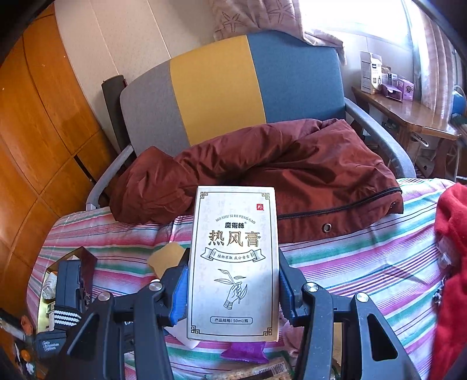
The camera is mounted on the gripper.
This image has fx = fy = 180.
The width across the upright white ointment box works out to 4.9 centimeters.
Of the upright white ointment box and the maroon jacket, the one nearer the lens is the upright white ointment box.
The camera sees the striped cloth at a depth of 20.9 centimeters.
